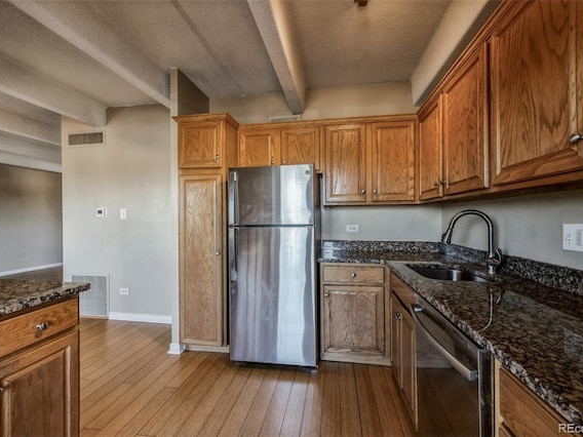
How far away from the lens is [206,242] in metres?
2.45

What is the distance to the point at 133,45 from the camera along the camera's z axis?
227 centimetres

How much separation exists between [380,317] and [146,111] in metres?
3.51

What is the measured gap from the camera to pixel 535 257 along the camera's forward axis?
4.51ft

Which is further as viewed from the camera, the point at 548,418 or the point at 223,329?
the point at 223,329

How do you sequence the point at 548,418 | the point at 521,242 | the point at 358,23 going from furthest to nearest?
the point at 358,23
the point at 521,242
the point at 548,418

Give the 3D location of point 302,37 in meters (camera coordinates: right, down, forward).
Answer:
(0.09, -1.48, 2.14)

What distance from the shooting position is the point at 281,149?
2.67m

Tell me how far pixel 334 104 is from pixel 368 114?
0.40 meters

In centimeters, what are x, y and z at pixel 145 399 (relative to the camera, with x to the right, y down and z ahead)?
(-102, 126, 185)

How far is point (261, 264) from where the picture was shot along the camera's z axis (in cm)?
222

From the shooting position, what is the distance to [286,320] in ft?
7.18

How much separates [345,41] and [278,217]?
1.57 metres

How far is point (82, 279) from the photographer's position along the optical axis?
3.47 metres

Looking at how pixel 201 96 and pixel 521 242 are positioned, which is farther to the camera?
pixel 201 96

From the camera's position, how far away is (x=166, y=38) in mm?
2164

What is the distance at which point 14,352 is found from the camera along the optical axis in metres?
0.97

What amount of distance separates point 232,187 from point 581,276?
216 centimetres

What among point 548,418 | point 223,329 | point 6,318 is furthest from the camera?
point 223,329

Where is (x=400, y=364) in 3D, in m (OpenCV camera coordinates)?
(0.72, 0.96, 1.71)

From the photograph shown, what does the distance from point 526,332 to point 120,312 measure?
12.9ft

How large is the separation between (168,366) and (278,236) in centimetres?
147

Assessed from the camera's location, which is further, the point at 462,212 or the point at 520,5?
the point at 462,212
